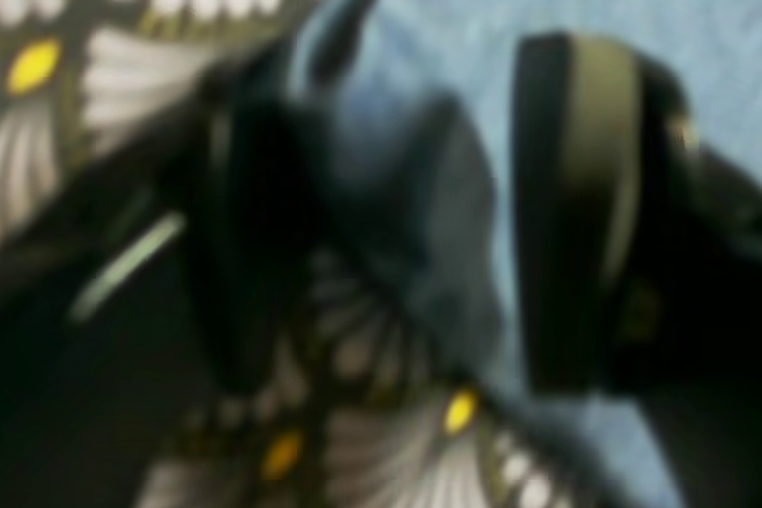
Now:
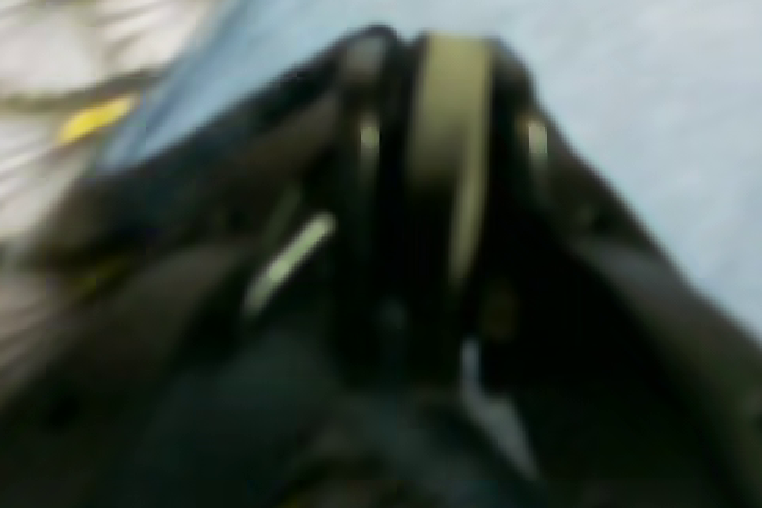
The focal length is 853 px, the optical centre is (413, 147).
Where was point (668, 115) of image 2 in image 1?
out of view
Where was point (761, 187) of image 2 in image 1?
out of view
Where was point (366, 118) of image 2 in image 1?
on the gripper
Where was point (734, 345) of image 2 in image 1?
on the gripper
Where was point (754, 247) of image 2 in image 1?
out of view
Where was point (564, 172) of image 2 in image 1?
on the gripper
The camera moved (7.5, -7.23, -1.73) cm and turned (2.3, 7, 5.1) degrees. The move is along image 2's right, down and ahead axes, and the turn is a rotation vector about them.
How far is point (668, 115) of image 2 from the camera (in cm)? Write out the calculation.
Same point in image 1: out of view, so can't triangulate
Depth by eye ≈ 22.5 cm
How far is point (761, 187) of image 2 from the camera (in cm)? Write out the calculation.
Same point in image 1: out of view, so can't triangulate
Depth by eye ≈ 24.1 cm
